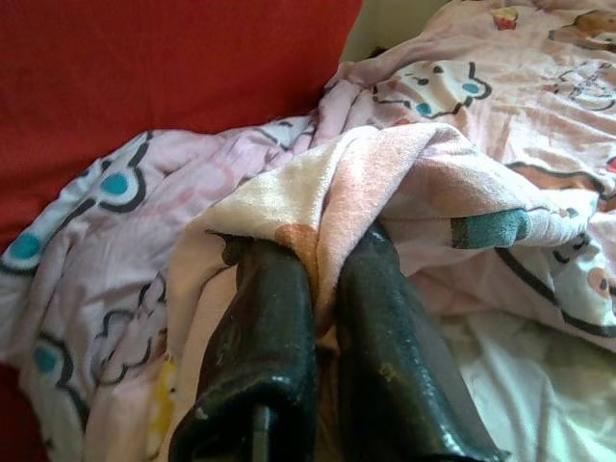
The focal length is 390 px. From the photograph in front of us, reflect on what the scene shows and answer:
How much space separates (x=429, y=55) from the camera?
2.207 ft

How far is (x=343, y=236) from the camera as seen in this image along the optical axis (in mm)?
72

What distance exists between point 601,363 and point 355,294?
370 millimetres

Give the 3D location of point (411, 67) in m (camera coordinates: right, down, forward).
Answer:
(0.180, -0.274, 0.654)

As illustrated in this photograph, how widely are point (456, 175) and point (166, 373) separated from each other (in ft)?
0.906

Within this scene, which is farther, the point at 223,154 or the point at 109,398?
the point at 223,154

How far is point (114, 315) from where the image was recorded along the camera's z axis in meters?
0.340

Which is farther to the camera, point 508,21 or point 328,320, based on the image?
point 508,21

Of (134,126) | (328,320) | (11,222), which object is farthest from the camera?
(134,126)

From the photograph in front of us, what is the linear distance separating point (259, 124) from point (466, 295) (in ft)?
1.264

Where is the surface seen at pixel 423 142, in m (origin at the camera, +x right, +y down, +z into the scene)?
(0.027, -0.020, 0.090)

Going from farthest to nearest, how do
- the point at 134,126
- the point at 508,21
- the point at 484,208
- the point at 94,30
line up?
the point at 508,21, the point at 134,126, the point at 94,30, the point at 484,208

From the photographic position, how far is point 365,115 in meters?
0.582

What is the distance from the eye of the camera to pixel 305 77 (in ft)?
1.940

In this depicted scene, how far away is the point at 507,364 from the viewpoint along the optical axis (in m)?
0.320

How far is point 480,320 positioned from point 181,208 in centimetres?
30.1

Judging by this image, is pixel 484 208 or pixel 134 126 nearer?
pixel 484 208

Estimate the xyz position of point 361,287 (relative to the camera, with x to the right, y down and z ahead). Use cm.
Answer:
(0.9, 1.0, 6.3)

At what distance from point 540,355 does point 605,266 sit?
0.331ft

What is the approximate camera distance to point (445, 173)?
90mm

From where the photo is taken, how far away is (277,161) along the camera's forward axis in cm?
43.6

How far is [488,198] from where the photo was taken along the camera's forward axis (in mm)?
89

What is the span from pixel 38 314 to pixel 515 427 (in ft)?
1.376
